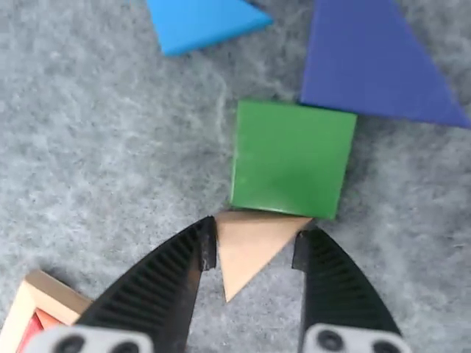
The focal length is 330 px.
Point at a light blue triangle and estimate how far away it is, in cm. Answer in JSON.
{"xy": [197, 23], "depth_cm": 9.6}
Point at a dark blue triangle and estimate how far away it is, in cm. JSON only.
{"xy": [367, 62], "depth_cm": 9.2}
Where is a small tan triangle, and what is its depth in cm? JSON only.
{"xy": [249, 251], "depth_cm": 11.5}
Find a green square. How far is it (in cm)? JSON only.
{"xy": [290, 159], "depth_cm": 10.5}
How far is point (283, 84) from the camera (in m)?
0.105
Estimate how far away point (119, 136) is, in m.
0.124
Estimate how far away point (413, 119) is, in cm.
9.3
